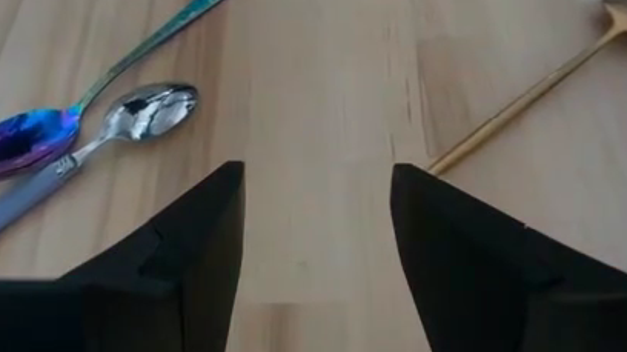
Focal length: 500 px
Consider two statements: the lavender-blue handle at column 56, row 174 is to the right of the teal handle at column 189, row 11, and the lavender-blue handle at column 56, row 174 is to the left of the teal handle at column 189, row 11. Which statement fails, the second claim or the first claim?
the first claim

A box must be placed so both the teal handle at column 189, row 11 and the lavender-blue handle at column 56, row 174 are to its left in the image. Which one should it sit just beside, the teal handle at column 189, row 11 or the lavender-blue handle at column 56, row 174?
the teal handle

